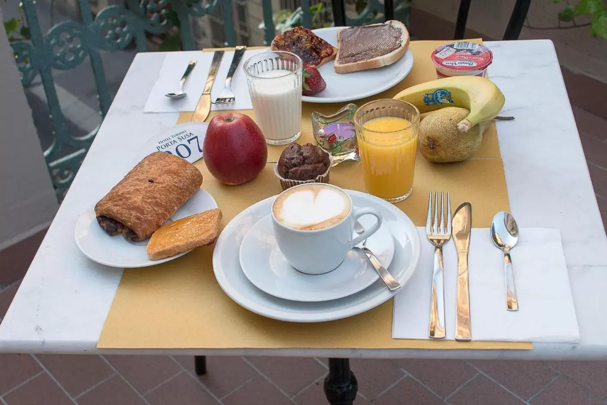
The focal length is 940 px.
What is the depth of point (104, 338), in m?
0.90
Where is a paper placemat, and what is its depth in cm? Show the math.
Location: (231, 325)
Endpoints: (100, 346), (500, 164)
Apparent size = √((500 − 100)² + (346 − 164)²) = 439 px
Physical size ≈ 43.8 cm
Distance from the camera = focal length × physical size / apparent size = 940 × 43.8 / 439 = 93.8 cm
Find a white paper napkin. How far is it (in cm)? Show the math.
Location: (490, 287)
Endpoints: (396, 296), (569, 287)
Apparent size = √((569 − 396)² + (296 − 287)²) = 173 px
Physical size ≈ 16.7 cm
Distance from the camera = focal length × physical size / apparent size = 940 × 16.7 / 173 = 90.7 cm
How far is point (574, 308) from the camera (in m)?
0.88
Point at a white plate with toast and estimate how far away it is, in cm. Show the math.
Location: (125, 247)
Endpoints: (81, 250), (216, 207)
Apparent size = √((216 − 81)² + (250 − 207)²) = 142 px
Physical size ≈ 14.9 cm
Distance from the camera = focal length × physical size / apparent size = 940 × 14.9 / 142 = 98.6 cm
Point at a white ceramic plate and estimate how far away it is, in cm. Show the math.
Location: (324, 308)
Endpoints: (215, 275), (419, 257)
Apparent size = √((419 − 215)² + (275 − 257)²) = 205 px
Physical size ≈ 20.1 cm
Distance from the camera = focal length × physical size / apparent size = 940 × 20.1 / 205 = 92.2 cm
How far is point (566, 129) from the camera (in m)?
1.12
